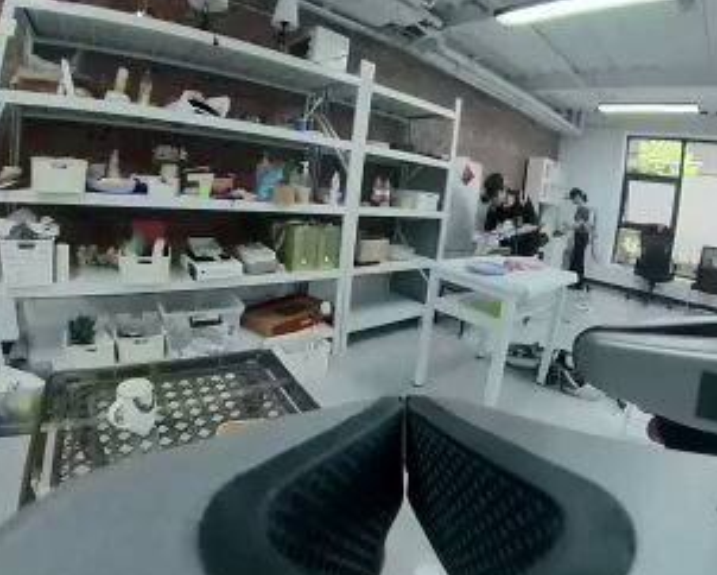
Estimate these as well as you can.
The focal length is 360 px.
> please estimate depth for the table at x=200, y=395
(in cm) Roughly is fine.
86 centimetres
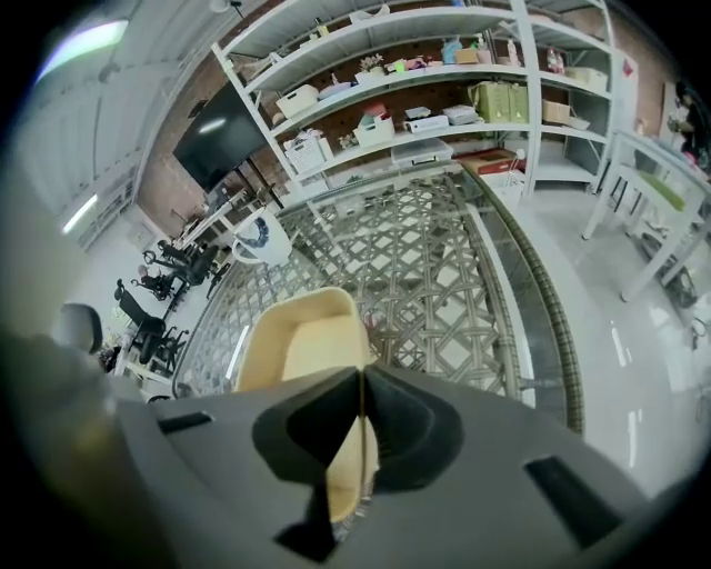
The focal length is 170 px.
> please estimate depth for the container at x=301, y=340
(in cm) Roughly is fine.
16 centimetres
